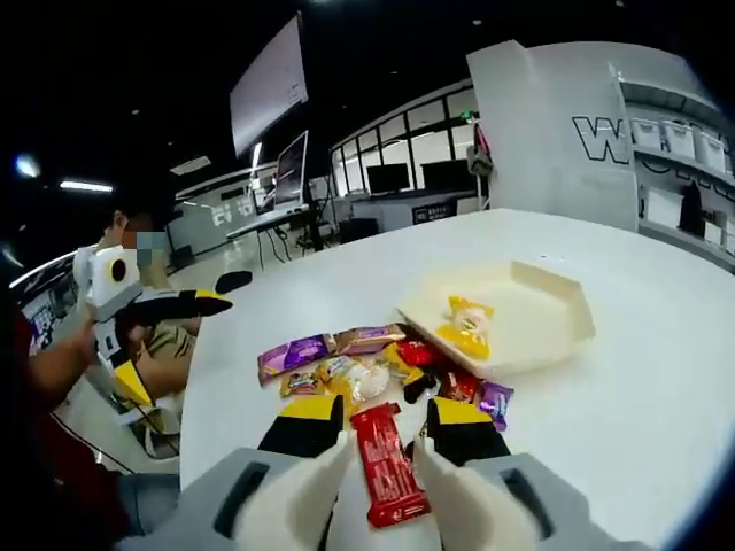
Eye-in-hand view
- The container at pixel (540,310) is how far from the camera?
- 0.239 m
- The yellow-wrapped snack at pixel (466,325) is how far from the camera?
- 0.208 m
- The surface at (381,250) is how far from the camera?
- 0.569 m
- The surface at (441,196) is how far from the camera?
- 2.281 m
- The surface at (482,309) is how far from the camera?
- 0.233 m
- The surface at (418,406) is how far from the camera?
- 0.166 m
